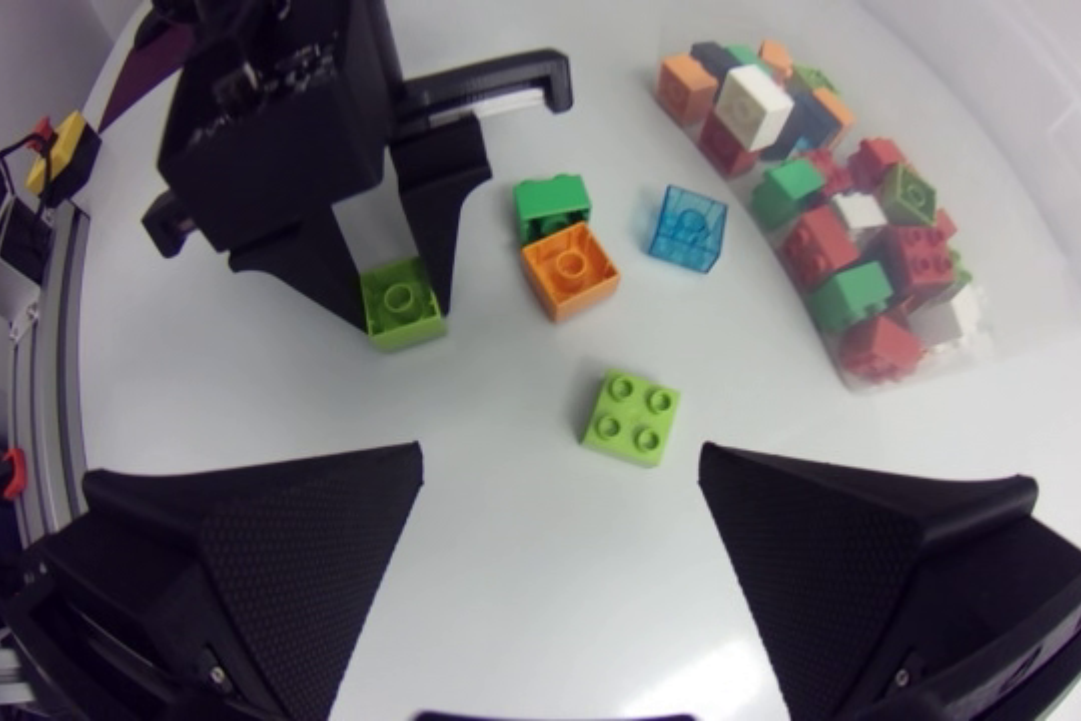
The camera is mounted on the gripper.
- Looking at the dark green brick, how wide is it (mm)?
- 34 mm
